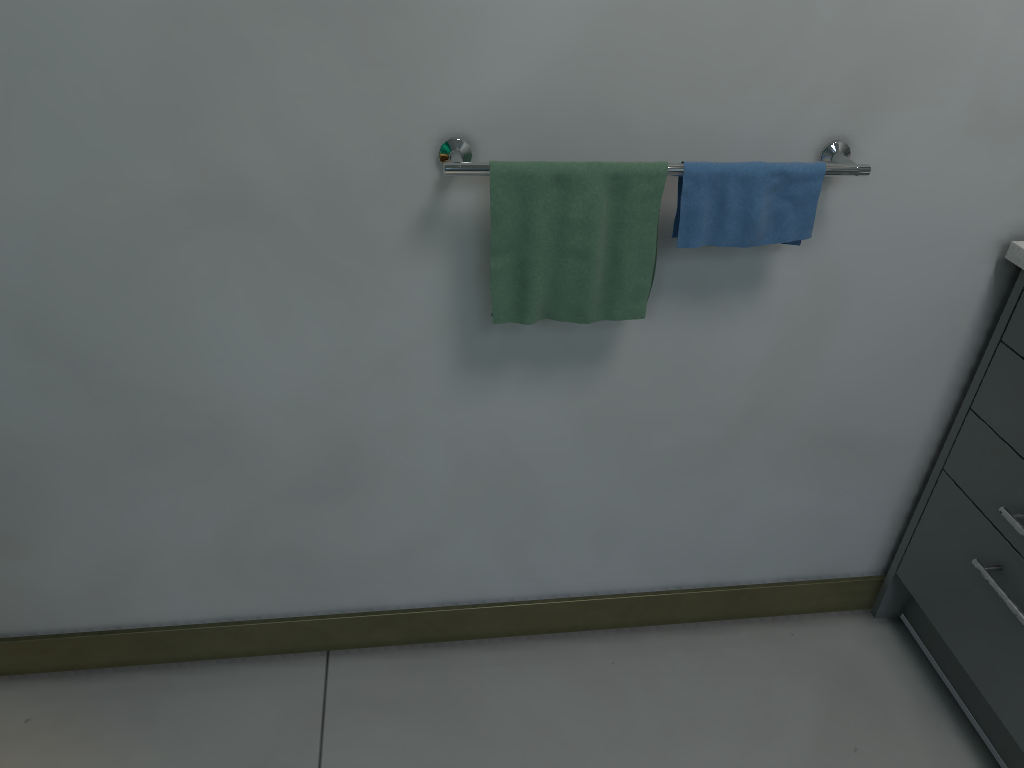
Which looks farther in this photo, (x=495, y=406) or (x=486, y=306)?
(x=495, y=406)

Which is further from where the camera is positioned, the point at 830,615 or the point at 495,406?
the point at 830,615

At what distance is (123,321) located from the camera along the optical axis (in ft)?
3.91

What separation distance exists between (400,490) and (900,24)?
3.535 ft

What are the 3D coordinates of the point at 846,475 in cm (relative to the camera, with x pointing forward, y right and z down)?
(157.5, 66.9, 18.3)

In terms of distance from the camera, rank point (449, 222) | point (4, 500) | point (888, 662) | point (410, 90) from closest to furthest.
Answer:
point (410, 90) < point (449, 222) < point (4, 500) < point (888, 662)

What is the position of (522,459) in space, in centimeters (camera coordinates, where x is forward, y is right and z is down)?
(144.3, 1.9, 13.8)

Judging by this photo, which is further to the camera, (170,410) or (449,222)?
(170,410)

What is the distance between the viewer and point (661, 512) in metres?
1.56

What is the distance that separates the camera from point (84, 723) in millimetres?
1487

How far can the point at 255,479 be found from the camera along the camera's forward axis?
1.39m

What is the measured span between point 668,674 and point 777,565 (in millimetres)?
332

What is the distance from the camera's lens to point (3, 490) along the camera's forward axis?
133.2cm

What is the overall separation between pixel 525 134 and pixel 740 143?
0.32m

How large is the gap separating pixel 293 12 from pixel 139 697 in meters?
1.29

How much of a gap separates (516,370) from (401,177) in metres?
0.38

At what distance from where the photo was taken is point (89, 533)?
4.617ft

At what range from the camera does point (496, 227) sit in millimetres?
1099

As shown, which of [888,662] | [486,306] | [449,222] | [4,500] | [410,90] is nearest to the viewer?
[410,90]

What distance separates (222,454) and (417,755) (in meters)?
0.66

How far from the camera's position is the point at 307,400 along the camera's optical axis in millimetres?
1312

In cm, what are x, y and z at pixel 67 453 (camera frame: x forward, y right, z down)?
(130.8, -73.8, 11.5)

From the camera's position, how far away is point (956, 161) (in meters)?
1.22
